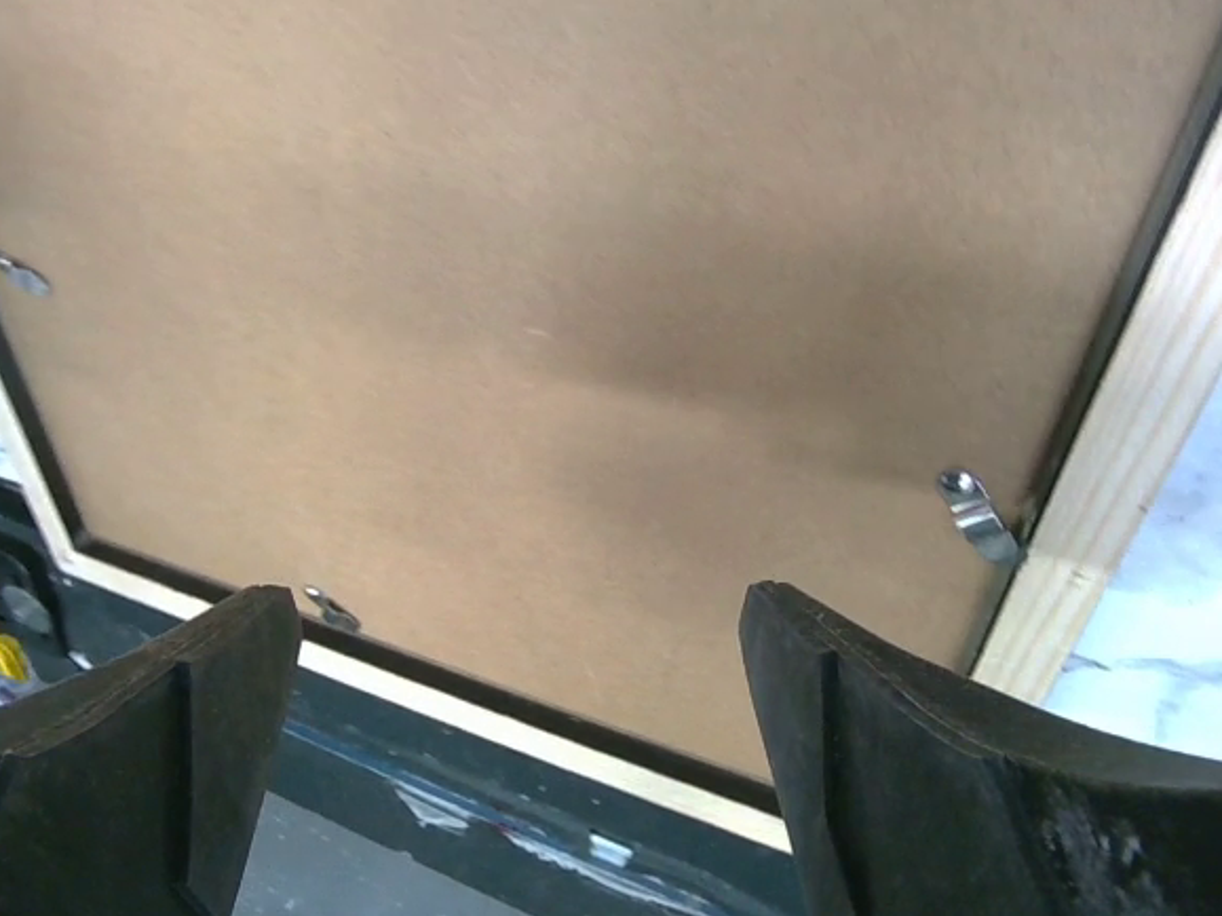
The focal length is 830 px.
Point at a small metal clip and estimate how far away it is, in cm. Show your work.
Location: (976, 516)
Edge pixels: (948, 471), (1003, 561)
Size in pixels = √((1003 − 948)² + (561 − 471)²) = 105 px
True size ≈ 2.3 cm
Depth = focal length × true size ÷ size in pixels = 830 × 2.3 ÷ 105 = 18.2 cm
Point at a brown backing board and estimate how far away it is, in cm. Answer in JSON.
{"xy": [530, 319], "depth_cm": 19.9}
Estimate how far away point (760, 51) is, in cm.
14.8
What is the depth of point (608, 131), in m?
0.167
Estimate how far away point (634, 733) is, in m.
0.263
